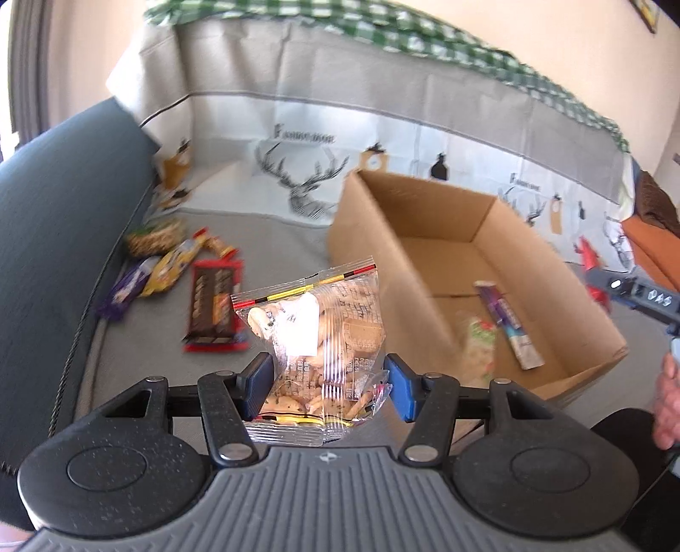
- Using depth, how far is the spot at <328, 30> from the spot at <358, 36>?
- 60 mm.
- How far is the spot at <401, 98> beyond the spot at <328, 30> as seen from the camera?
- 111 mm.
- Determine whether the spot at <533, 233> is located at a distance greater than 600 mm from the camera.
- No.
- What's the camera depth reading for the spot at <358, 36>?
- 485 mm.
